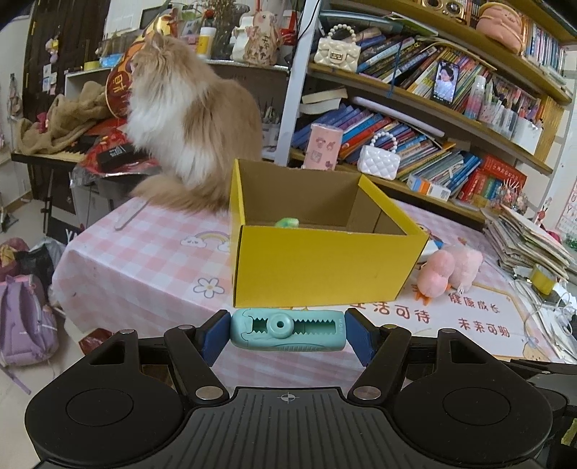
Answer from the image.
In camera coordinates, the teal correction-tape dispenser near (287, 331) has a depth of 5.3in.
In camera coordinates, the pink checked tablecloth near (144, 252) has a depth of 14.2in.
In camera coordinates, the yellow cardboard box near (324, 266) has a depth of 12.2in.
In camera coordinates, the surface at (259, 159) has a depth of 21.3in.
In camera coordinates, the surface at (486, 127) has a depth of 23.3in.
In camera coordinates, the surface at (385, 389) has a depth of 2.4in.
